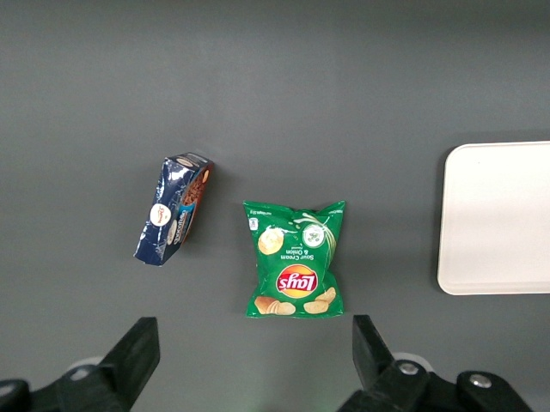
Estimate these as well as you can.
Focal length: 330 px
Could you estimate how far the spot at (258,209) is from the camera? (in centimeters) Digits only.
52.4
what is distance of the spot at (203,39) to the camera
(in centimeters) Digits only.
50.3
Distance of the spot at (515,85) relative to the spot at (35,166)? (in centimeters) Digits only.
77.6
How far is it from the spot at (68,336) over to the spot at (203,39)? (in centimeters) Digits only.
57.5
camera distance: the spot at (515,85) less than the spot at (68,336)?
yes
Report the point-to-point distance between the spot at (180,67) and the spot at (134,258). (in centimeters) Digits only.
32.9
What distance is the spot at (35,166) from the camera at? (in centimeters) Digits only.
54.4
